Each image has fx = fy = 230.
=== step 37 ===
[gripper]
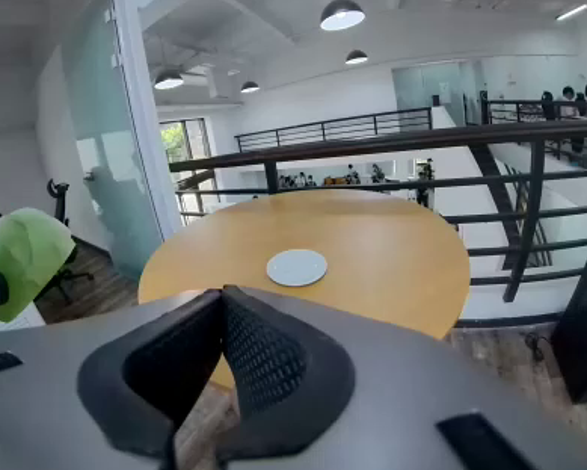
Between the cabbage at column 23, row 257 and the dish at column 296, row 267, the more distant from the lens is the dish.
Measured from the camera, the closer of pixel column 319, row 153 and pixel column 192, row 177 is pixel column 319, row 153.
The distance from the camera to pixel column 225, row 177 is 6.17 m.
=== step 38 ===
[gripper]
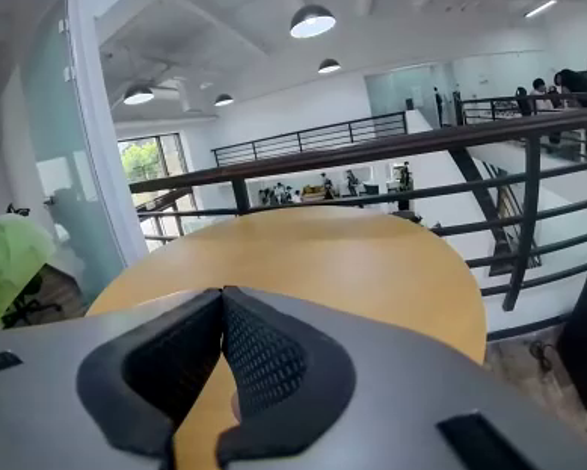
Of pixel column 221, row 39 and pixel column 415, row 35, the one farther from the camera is pixel column 415, row 35.
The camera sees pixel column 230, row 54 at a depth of 4.48 m.
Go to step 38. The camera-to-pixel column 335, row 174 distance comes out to 6.61 m.
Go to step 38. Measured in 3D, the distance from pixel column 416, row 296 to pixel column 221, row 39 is 5.71 m.
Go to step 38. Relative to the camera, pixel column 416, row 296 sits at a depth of 0.48 m.
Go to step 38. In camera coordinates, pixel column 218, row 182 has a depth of 1.12 m.
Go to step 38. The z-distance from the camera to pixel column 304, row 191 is 6.70 m.
